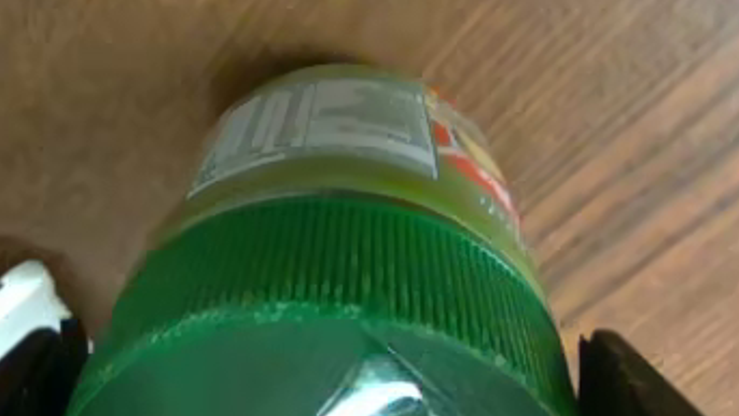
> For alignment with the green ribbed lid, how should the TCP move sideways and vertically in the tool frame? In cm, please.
Left 0.1 cm and up 2.4 cm.
